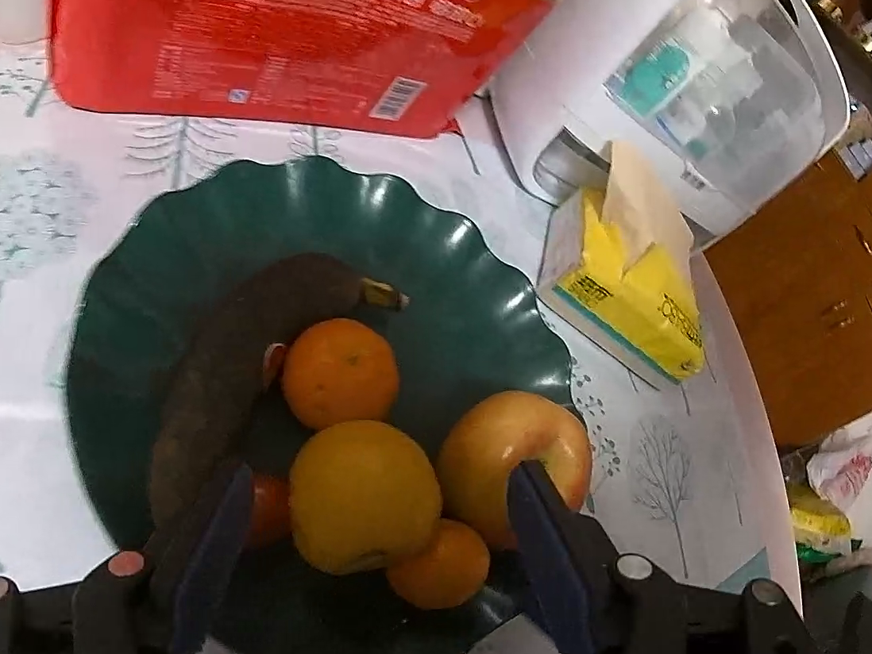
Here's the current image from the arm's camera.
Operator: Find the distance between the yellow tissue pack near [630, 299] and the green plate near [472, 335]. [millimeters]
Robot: It's about 118mm.
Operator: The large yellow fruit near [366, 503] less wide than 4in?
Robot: yes
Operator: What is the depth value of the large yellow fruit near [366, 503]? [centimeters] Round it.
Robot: It's about 15cm away.
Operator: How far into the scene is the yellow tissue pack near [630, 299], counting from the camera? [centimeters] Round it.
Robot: Estimated at 29cm.
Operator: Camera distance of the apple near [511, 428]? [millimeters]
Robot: The depth is 179mm.
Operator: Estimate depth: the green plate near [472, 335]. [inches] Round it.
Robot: Roughly 10in from the viewpoint.
